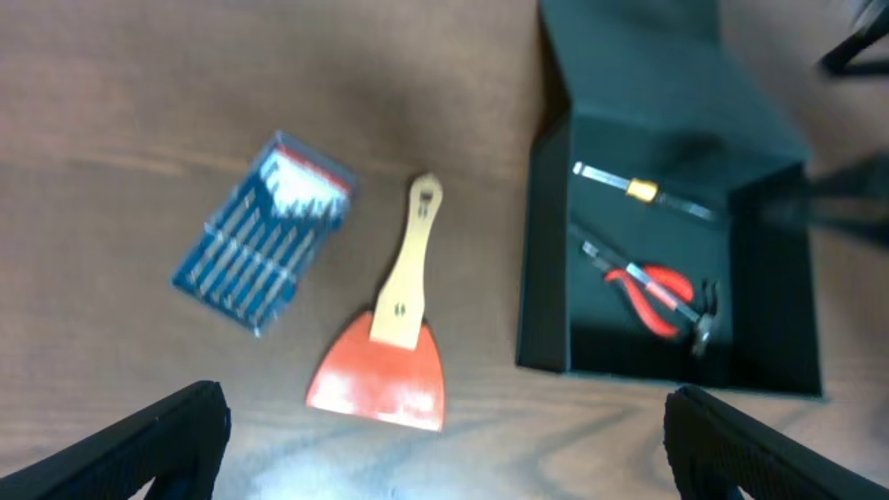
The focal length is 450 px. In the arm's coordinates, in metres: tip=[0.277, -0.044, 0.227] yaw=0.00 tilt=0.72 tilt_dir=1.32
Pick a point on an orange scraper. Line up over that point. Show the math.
Orange scraper: at (378, 381)
Spot straight below the gripper: (374, 373)
Gap right in the image ~ 0.004 m
Gap up in the image ~ -0.005 m
Image right, in the arm's axes = (cos(yaw), sin(yaw)) = (cos(0.00), sin(0.00)) = (1.000, 0.000)
Image up, in the arm's axes = (-sin(yaw), cos(yaw)) = (0.000, 1.000)
Move = gap right * image right + gap up * image up = 0.004 * (1.000, 0.000) + (-0.005) * (0.000, 1.000) = (0.004, -0.005) m
New position = tip + move = (0.277, -0.044) + (0.004, -0.005) = (0.281, -0.049) m
Distance to move = sqrt(0.004**2 + (-0.005)**2) = 0.006 m
Lined up already (within 0.02 m)? 0.006 < 0.02, so yes
